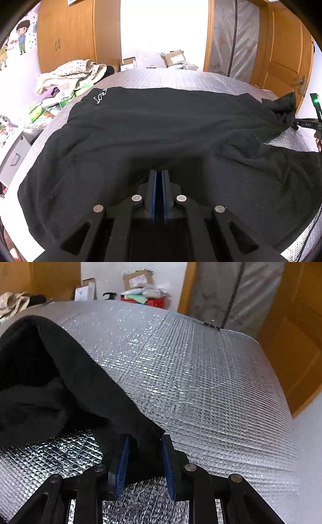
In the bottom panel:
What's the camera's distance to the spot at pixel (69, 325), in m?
I'd estimate 0.264 metres.
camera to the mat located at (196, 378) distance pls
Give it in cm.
I'd say 20.8 centimetres.
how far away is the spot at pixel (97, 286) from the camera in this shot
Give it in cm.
The depth is 105.1 centimetres.
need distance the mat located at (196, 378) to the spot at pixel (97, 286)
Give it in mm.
My estimate is 1423 millimetres.
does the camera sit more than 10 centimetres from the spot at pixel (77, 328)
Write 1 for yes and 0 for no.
1
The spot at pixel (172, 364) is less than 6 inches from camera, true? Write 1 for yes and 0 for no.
0
